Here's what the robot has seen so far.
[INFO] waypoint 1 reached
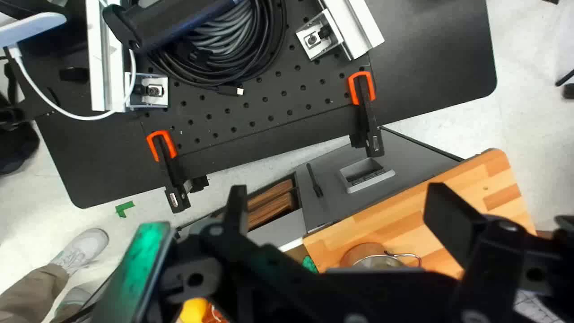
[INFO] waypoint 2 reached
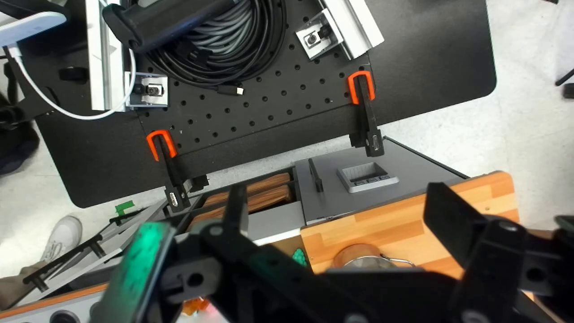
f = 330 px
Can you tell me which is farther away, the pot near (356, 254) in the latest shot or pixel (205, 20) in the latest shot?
the pot near (356, 254) in the latest shot

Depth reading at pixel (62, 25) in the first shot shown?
17 in

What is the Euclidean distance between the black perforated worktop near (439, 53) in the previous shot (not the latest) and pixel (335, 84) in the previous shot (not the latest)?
5 in

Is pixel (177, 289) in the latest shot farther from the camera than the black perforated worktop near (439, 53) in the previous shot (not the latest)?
nope

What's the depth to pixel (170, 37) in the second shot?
15 in

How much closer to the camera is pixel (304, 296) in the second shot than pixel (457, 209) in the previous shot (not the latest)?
2 in

